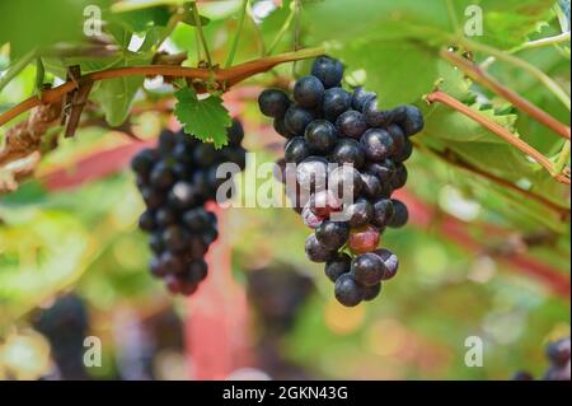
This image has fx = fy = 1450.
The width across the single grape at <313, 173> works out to 1.8 centimetres.
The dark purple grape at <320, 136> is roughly 2.1 centimetres across.
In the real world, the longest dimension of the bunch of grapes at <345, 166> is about 14.4 centimetres.
